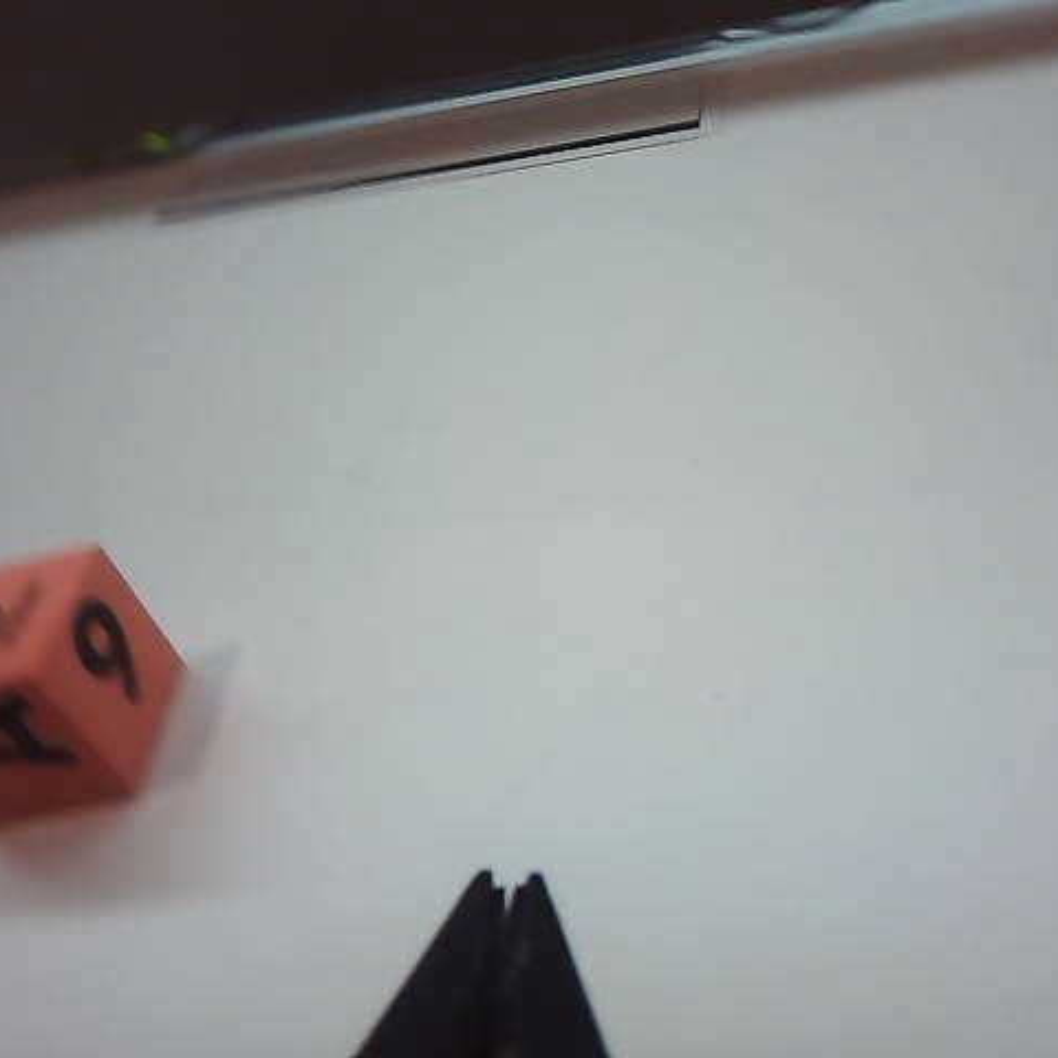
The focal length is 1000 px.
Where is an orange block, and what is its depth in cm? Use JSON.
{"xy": [36, 684], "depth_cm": 25.0}
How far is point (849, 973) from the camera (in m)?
0.194
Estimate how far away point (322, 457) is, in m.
0.394
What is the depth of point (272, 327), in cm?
50.2
